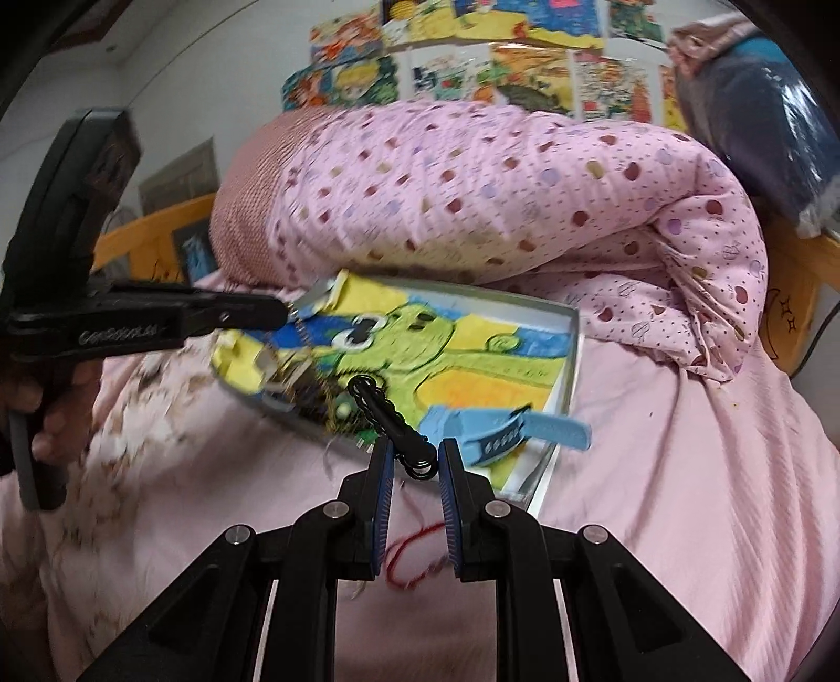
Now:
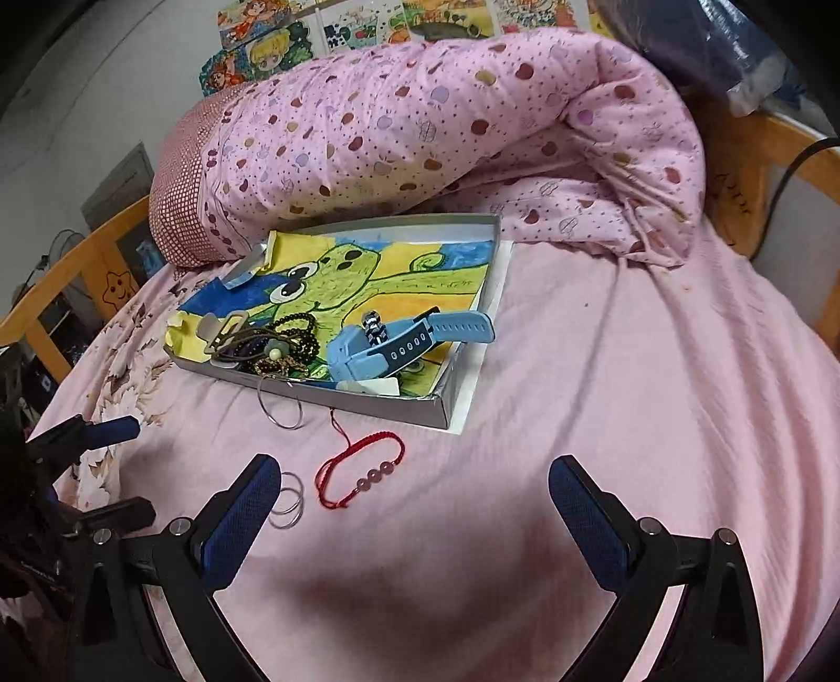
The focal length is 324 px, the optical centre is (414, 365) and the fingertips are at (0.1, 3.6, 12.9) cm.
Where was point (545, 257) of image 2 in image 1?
[615, 359]
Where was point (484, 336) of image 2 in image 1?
[579, 443]
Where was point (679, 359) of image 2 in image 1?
[724, 474]
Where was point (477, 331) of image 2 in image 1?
[573, 437]
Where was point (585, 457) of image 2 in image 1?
[646, 560]
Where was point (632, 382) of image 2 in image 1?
[688, 495]
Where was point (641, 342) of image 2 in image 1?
[696, 456]
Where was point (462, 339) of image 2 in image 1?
[554, 441]
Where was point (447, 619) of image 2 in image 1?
out of view
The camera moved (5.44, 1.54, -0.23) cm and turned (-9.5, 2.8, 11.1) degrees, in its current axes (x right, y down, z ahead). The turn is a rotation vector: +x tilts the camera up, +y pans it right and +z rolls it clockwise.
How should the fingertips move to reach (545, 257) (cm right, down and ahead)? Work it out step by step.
In image 1: (615, 359)
Lens distortion: too large to triangulate
Depth ≈ 30.1 cm
Right of the camera ≈ 13.5 cm
Down from the camera ≈ -11.1 cm
Offset = (right, down, depth) − fingertips = (13.5, -11.1, 30.1) − (0.1, 3.6, 12.9) = (13.4, -14.7, 17.2) cm
Between the fingers? no
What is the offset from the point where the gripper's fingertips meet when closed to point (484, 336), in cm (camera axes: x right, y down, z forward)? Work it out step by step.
In image 1: (579, 443)
Lens distortion: too large to triangulate
Depth ≈ 18.1 cm
Right of the camera = (x − centre x) × depth / focal length = (484 − 414) × 18.1 / 324 = 3.9 cm
Down from the camera = (y − centre y) × depth / focal length = (336 − 365) × 18.1 / 324 = -1.6 cm
Offset = (right, down, depth) − fingertips = (3.9, -1.6, 18.1) − (0.1, 3.6, 12.9) = (3.8, -5.2, 5.2) cm
Between the fingers? no
